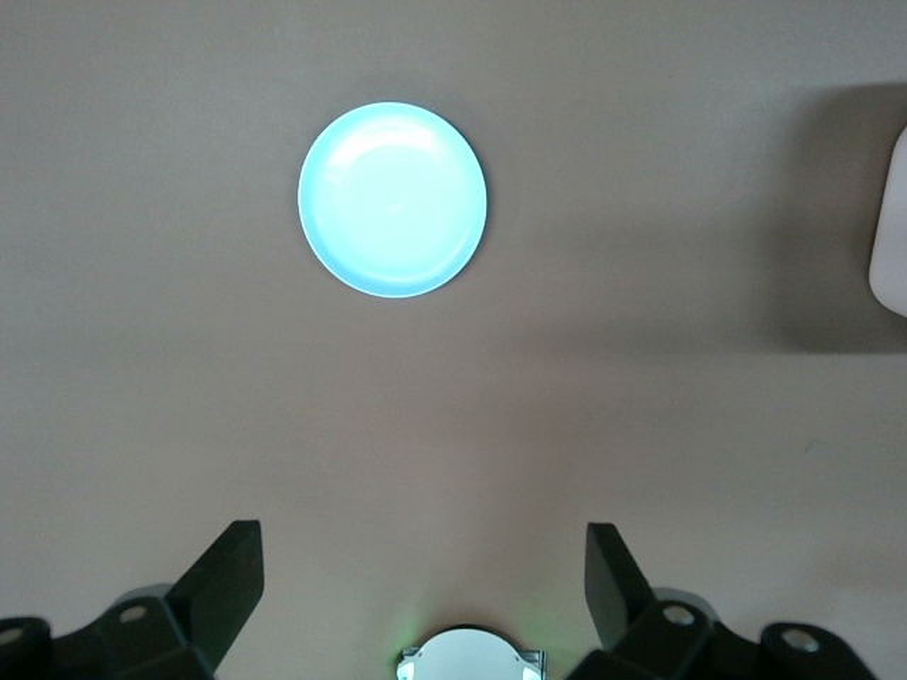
The lateral correction needed for the light blue plate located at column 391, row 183 is to the left.
The light blue plate lies ahead of the gripper tips, along the gripper axis, by 15.5 in.
In gripper coordinates, the vertical delta from the gripper's pointing axis to the light blue plate is 7.4 in up.
